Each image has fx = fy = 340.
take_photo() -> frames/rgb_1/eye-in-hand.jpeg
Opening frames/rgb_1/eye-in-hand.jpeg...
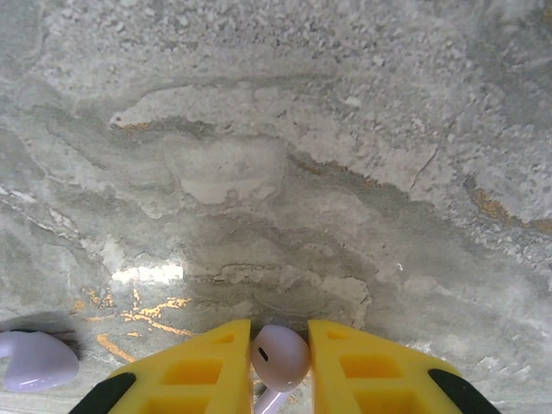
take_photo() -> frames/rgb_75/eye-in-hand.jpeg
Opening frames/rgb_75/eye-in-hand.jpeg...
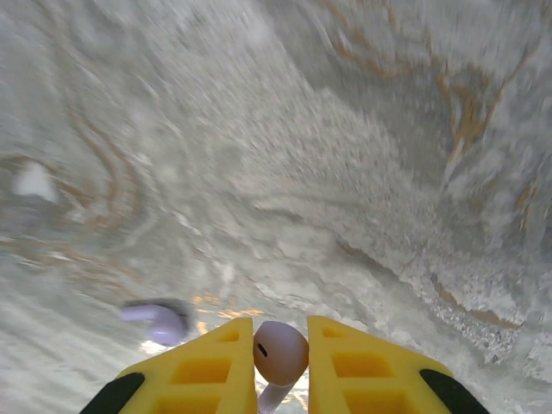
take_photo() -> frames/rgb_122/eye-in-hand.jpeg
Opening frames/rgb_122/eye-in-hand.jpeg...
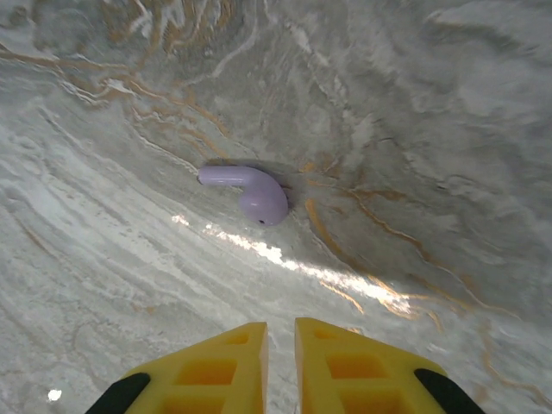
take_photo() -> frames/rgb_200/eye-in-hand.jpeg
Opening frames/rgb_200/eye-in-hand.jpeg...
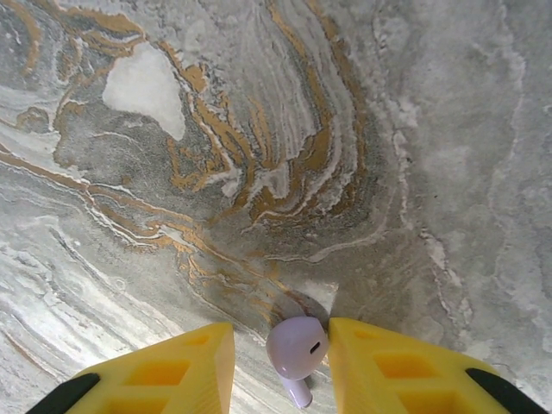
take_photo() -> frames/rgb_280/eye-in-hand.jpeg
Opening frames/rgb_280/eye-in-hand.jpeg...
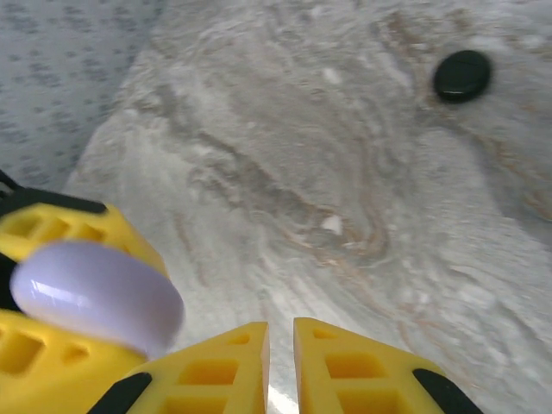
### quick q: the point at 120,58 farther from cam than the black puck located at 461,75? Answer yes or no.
Yes

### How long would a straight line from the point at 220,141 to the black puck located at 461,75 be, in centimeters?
28.6

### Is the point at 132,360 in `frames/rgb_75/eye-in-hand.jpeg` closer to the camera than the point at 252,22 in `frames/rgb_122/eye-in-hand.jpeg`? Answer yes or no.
No

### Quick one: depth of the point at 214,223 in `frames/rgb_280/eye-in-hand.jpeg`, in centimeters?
40.9

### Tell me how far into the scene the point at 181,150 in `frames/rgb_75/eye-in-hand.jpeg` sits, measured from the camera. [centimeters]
15.3

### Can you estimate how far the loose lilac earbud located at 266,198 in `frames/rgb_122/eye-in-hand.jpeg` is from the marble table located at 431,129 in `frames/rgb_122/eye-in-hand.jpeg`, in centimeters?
5.1

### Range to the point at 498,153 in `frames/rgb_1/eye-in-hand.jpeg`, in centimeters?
7.6

